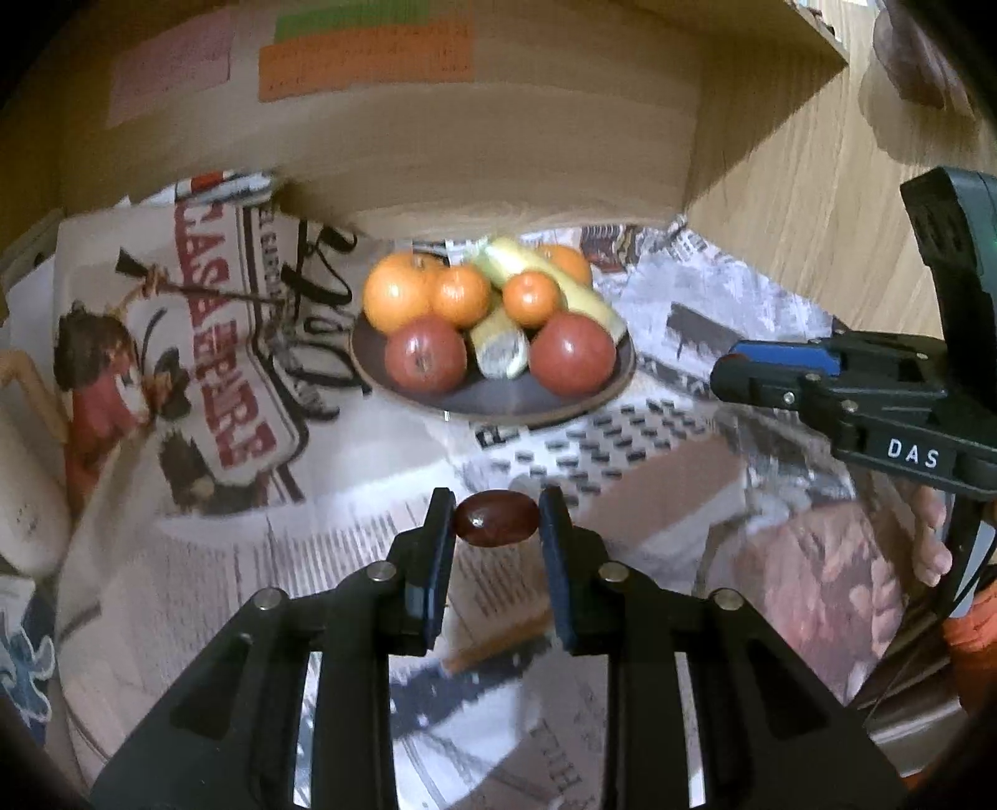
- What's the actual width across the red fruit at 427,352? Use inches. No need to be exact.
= 2
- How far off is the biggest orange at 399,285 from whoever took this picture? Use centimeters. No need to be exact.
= 23
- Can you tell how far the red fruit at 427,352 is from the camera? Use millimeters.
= 199
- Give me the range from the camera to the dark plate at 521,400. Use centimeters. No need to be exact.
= 22
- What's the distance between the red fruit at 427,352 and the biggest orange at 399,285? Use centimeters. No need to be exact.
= 6
